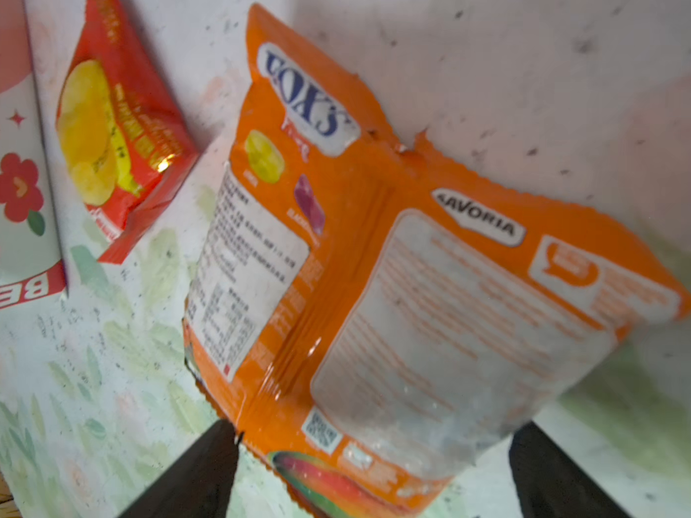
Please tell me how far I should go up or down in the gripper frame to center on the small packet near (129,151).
2.3 in up
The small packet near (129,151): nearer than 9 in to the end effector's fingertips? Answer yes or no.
yes
